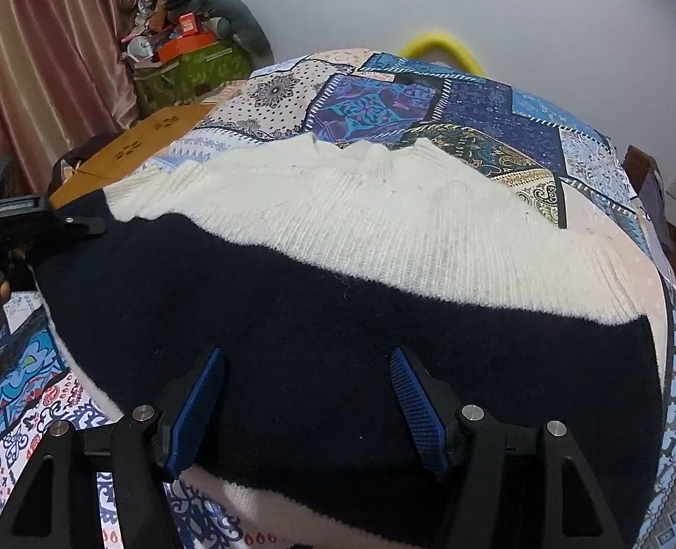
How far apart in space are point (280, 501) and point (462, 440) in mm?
60

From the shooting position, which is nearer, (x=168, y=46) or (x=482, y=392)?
(x=482, y=392)

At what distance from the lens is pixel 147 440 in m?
0.057

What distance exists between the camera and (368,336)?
11.4 centimetres

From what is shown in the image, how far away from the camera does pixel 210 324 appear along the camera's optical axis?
11.9 cm

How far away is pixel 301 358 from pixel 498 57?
132.7cm

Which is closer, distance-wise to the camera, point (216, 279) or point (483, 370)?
point (483, 370)

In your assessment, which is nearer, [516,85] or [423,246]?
[423,246]

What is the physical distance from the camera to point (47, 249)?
14.9 cm

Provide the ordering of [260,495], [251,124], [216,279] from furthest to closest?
[251,124], [216,279], [260,495]

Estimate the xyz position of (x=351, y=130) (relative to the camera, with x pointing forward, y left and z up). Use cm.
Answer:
(39.3, -2.3, 19.8)

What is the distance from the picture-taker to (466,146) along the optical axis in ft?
0.791

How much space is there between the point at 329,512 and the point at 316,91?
0.564 meters

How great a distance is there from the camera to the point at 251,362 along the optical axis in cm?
10.7

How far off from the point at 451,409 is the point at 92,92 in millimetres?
1869

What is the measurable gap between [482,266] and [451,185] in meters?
0.066

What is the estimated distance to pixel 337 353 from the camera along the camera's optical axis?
0.110 meters

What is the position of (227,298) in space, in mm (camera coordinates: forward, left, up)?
(125, 47, -10)

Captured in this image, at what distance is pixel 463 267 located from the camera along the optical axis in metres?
0.131

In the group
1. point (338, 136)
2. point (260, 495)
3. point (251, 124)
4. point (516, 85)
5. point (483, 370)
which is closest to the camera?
point (260, 495)

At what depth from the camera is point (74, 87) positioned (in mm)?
899

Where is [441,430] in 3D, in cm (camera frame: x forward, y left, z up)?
(6.9, -2.7, -3.9)

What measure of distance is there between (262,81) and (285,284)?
1.932 ft
